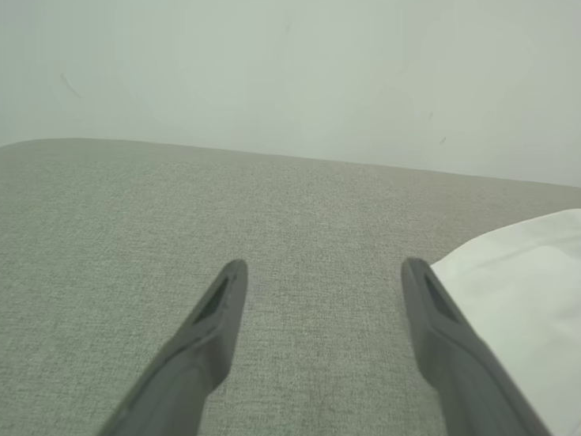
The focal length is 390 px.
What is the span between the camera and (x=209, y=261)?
10.56 inches

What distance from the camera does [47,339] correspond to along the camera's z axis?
20.8cm

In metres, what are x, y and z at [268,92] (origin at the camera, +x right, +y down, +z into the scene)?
(-0.033, -0.193, 0.620)

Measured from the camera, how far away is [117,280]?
0.816 ft

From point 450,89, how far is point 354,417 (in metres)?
0.569

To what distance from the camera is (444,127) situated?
24.89 inches

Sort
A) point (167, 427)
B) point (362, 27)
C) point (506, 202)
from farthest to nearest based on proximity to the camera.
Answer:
point (362, 27)
point (506, 202)
point (167, 427)

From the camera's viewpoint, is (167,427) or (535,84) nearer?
(167,427)

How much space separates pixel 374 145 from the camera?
2.130 ft

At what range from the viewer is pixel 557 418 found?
0.142 metres

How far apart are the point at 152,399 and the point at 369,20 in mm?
611

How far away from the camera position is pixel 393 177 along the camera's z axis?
0.433m

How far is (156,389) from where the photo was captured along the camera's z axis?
0.220 ft

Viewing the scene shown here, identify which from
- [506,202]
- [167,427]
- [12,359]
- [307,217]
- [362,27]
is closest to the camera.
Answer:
[167,427]

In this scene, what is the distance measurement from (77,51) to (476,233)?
1.996 feet

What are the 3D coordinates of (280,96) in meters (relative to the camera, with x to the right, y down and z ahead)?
(-0.015, -0.189, 0.621)

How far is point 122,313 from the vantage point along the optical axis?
8.88 inches

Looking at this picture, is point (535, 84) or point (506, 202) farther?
point (535, 84)

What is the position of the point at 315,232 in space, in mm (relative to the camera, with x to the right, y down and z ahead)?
(21, 12, 307)

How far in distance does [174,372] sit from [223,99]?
1.965 feet

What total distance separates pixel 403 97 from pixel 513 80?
17.4 cm

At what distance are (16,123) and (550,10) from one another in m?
0.838
